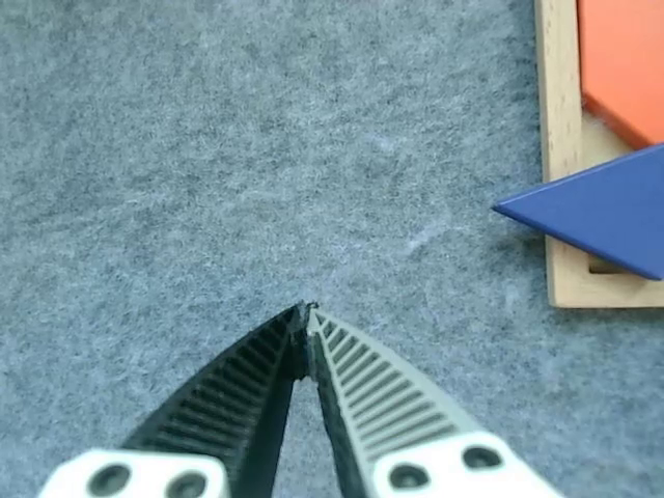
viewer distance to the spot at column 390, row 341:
0.154 m
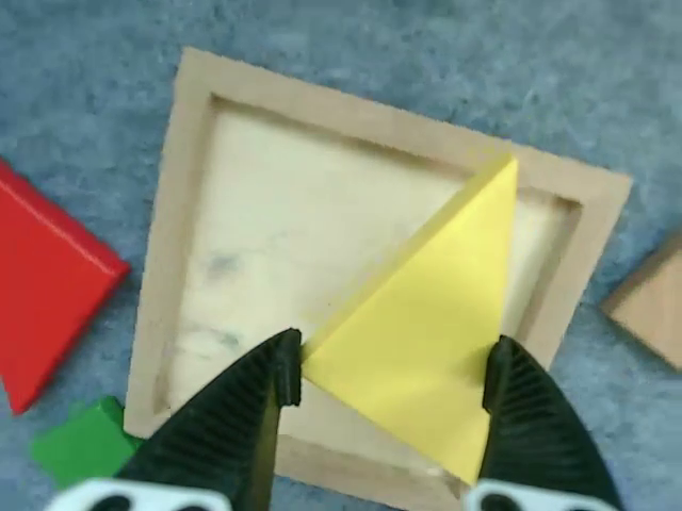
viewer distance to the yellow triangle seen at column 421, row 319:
0.113 m
